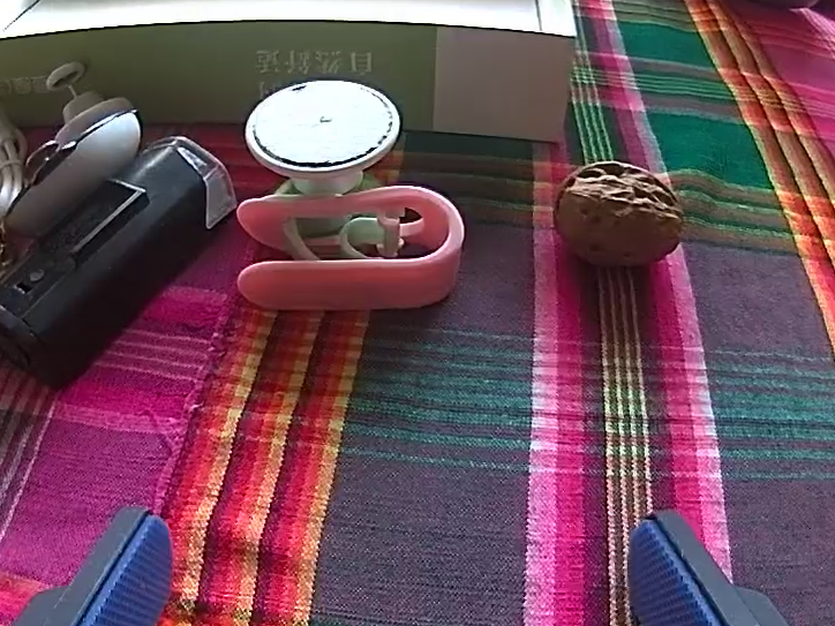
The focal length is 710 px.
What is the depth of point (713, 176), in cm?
18.9
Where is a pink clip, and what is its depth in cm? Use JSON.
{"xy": [389, 277], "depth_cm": 14.7}
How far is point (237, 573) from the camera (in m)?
0.118
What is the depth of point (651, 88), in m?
0.223
